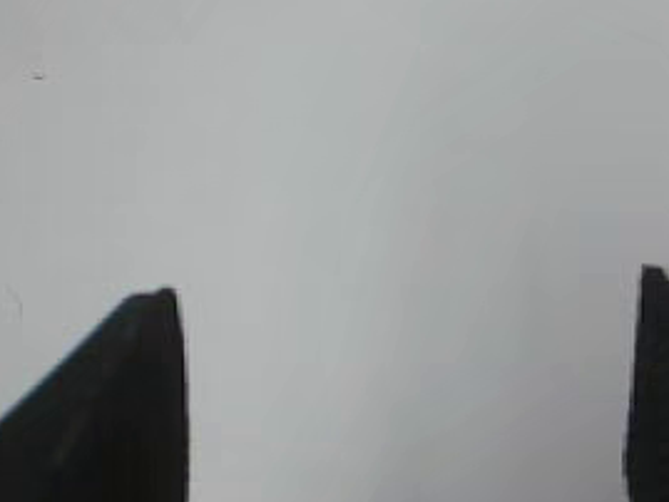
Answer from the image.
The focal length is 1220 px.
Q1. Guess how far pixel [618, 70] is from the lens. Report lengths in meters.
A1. I'd estimate 0.388 m.

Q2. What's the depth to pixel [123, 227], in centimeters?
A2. Maybe 37.4 cm.

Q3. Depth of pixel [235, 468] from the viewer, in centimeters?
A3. 33.6 cm from the camera.

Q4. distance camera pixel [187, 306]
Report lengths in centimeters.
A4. Close to 36.0 cm.

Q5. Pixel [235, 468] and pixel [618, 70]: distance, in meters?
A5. Close to 0.173 m.

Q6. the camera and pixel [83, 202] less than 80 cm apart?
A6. Yes

